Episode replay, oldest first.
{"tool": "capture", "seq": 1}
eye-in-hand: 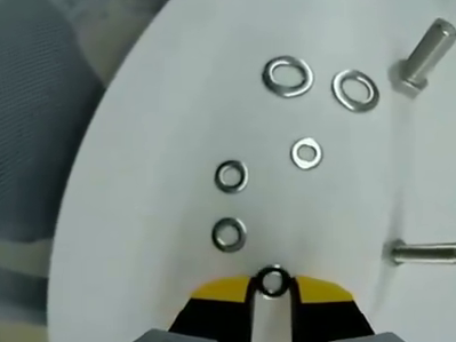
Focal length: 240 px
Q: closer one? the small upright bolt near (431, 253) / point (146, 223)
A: small upright bolt near (431, 253)
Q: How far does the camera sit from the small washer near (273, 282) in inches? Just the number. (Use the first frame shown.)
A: 4.7
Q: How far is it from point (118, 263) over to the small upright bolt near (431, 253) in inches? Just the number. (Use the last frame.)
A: 6.7
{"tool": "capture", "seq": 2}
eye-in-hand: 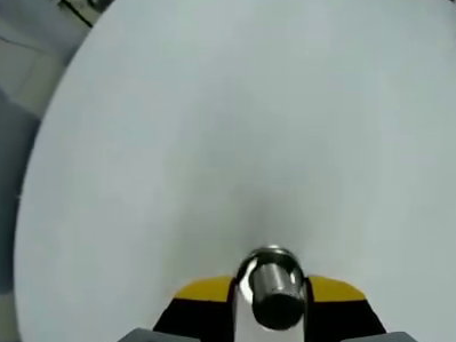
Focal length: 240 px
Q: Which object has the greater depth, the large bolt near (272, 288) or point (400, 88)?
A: point (400, 88)
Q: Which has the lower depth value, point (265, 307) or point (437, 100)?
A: point (265, 307)
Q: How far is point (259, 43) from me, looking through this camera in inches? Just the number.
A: 6.6
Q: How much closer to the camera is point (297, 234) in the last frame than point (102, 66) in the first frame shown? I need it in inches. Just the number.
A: 2.4
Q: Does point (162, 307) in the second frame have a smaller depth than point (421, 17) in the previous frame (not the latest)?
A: Yes.
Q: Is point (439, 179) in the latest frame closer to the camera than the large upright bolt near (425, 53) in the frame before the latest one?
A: No.
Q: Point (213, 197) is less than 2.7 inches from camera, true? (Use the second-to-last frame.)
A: No.
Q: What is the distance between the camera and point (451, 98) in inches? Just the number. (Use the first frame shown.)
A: 5.3
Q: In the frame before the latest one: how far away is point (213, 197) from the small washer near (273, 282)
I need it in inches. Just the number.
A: 2.3
